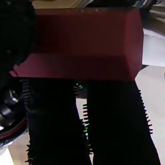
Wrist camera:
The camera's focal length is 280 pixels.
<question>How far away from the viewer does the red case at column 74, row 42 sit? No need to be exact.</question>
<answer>That's 10 centimeters.</answer>
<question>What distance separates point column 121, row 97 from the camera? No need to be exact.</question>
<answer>Close to 11 centimeters.</answer>
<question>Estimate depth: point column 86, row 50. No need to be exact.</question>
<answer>The depth is 10 centimeters.</answer>
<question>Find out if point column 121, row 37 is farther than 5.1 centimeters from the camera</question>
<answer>yes</answer>
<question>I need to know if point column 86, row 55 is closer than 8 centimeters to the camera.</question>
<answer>no</answer>
